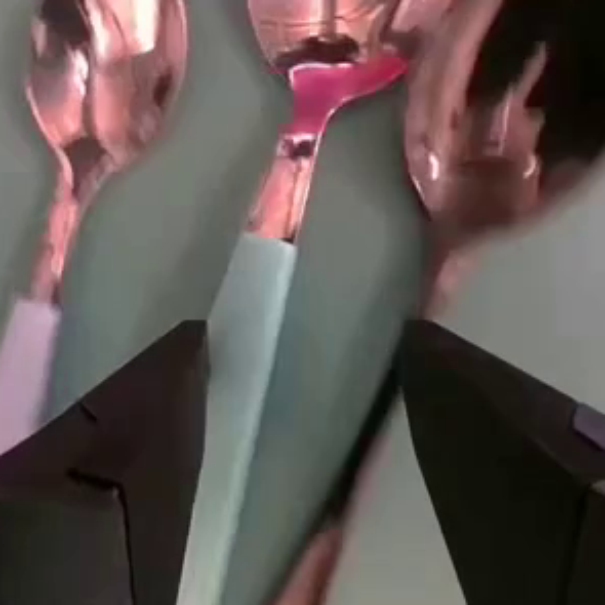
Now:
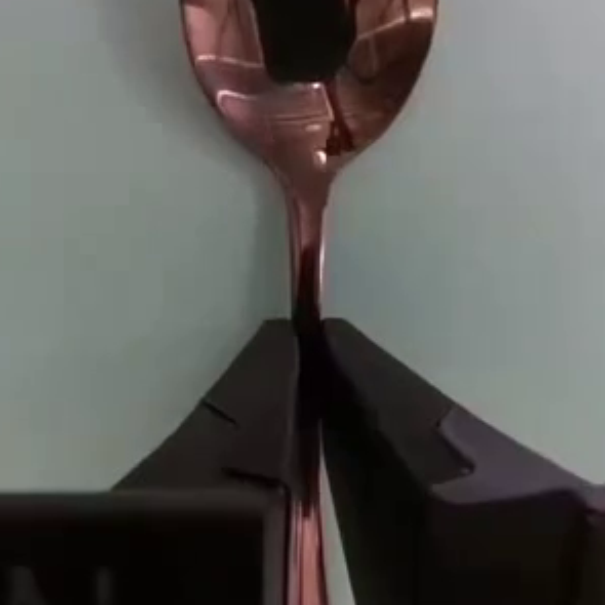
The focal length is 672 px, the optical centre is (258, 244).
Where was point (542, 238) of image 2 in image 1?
out of view
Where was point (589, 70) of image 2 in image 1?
out of view
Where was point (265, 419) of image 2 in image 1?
on the gripper
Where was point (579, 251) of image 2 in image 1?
out of view
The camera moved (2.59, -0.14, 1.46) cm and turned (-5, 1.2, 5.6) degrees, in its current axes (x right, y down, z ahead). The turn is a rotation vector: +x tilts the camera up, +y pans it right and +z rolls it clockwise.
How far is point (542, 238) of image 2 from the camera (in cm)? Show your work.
In image 1: out of view, so can't triangulate
Depth by eye ≈ 10.3 cm
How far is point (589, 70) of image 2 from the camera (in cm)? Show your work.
In image 1: out of view, so can't triangulate
Depth by eye ≈ 10.2 cm
